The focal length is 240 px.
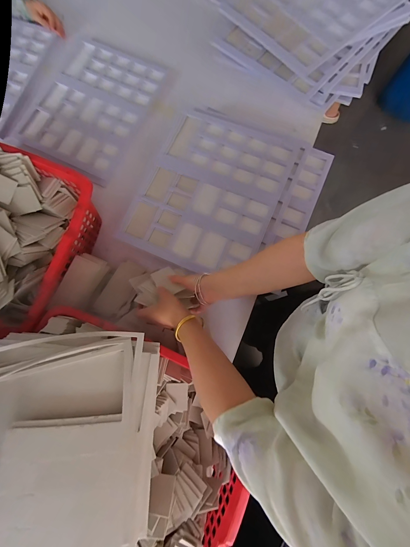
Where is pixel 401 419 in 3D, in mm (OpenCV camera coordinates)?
(141, 105, 169)

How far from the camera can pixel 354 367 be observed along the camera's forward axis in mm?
206

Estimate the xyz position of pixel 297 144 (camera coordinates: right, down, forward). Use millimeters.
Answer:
(250, -350, 647)

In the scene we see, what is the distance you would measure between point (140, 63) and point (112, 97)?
152mm

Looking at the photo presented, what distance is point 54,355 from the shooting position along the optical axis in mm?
375

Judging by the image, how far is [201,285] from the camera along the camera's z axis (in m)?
0.47

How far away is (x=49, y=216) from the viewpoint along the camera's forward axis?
0.56 metres

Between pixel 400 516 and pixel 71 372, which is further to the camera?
pixel 71 372

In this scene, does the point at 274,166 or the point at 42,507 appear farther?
the point at 274,166

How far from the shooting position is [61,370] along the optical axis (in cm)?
37.0

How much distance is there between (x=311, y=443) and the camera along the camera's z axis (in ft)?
0.73

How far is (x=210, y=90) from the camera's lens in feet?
2.46

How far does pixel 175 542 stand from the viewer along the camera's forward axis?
390 millimetres

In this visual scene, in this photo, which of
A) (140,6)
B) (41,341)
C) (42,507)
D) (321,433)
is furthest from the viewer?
(140,6)

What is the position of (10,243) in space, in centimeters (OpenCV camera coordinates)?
(-40.5, -6.2, 48.6)

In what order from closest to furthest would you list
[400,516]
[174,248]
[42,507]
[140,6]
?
[400,516] < [42,507] < [174,248] < [140,6]

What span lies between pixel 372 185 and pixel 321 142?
1.833 feet

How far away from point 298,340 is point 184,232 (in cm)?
37.0

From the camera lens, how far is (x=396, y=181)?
1.81m

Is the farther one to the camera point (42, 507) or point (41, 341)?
point (41, 341)

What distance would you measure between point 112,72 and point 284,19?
534 millimetres

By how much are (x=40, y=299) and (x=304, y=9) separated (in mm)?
1026

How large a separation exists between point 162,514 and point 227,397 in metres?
0.24
